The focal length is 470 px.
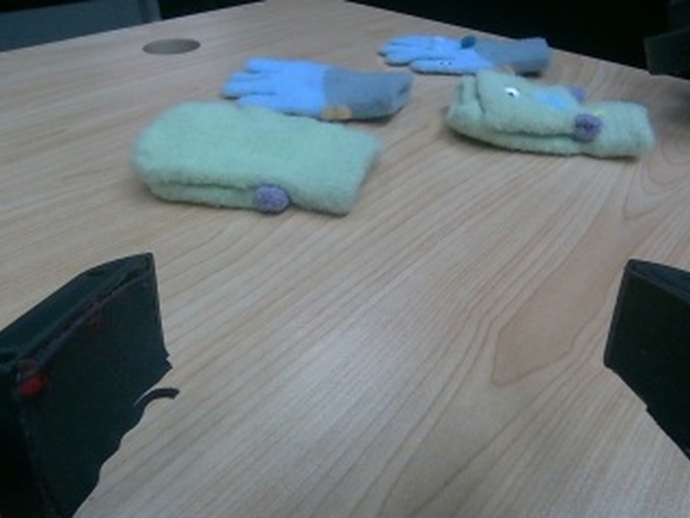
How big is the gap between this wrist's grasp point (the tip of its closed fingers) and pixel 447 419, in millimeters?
54

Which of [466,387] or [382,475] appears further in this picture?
[466,387]

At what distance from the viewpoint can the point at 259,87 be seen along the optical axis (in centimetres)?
32.3

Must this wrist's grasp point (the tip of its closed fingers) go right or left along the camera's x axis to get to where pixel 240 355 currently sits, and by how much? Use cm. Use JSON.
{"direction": "left", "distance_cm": 4.4}

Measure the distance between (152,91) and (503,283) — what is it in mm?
282

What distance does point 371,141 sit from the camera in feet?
0.798

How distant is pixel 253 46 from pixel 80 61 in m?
0.145

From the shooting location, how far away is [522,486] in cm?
12.6

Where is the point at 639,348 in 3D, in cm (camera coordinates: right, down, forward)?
(5.2, 1.6, 8.3)

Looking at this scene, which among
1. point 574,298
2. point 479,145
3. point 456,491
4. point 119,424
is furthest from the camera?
point 479,145

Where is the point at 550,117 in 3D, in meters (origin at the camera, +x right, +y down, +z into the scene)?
(0.117, -0.080, 0.266)

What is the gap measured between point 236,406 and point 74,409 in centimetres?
8.0

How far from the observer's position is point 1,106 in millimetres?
310

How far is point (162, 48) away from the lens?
41.6cm

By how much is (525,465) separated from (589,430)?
0.025 metres

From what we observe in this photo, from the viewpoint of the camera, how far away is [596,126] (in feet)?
0.865

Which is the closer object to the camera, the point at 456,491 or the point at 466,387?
the point at 456,491

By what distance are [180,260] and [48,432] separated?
0.451 ft

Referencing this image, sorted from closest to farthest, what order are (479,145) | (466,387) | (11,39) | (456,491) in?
(456,491) → (466,387) → (479,145) → (11,39)

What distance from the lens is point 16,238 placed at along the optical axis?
7.91 inches

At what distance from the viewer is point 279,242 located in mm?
204

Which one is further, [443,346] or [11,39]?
[11,39]

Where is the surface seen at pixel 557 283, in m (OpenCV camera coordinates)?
(0.086, 0.010, 0.189)

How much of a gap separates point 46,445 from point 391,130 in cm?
26.4

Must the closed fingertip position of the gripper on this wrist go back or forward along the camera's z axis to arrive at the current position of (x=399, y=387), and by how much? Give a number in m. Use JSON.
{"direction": "forward", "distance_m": 0.036}

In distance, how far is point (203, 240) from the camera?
8.01 inches

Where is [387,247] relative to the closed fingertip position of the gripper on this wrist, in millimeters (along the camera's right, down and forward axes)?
(10, -13, 90)
